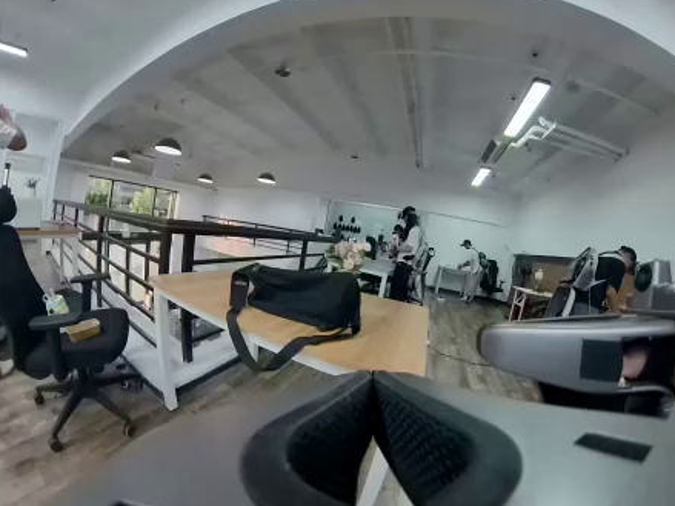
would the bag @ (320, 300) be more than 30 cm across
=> yes
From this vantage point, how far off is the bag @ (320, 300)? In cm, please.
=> roughly 75.6 cm
